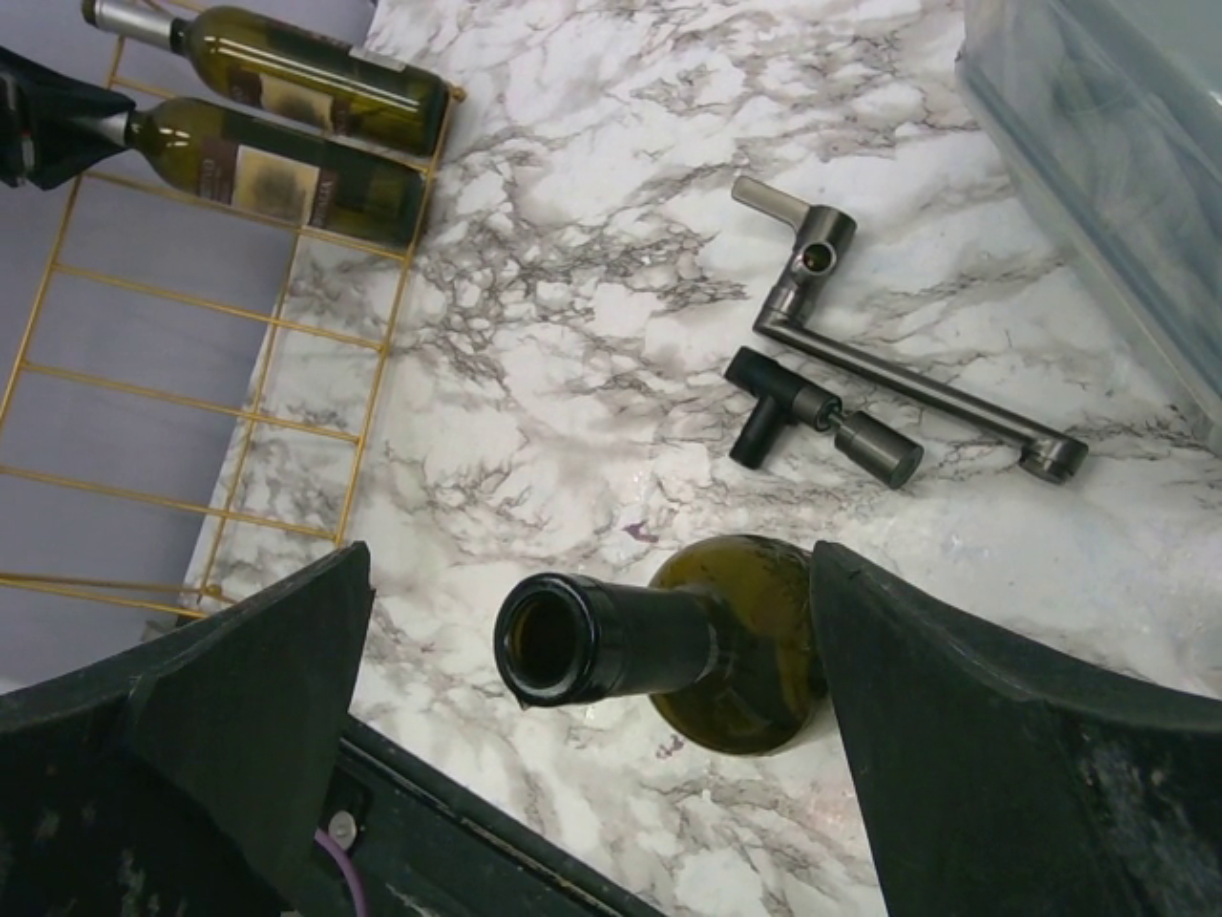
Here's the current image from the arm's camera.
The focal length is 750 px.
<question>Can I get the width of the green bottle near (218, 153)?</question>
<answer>About 7.4 cm.</answer>
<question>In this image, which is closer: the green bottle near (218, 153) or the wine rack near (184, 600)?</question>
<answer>The green bottle.</answer>
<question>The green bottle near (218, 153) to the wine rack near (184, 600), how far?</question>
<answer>About 44.7 cm.</answer>
